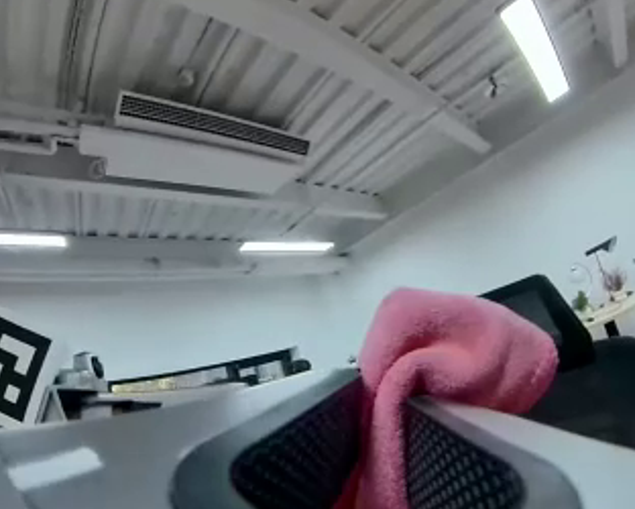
- the spot at x=117, y=110 distance to camera: 1.6 metres
- foreground pick, the spot at x=226, y=131 vs the spot at x=572, y=210: the spot at x=226, y=131
- the spot at x=275, y=131 depth (from camera): 2.2 metres
- nearer item, the spot at x=119, y=251 vs the spot at x=550, y=141: the spot at x=550, y=141
- the spot at x=383, y=135 z distance from camera: 2.9 metres
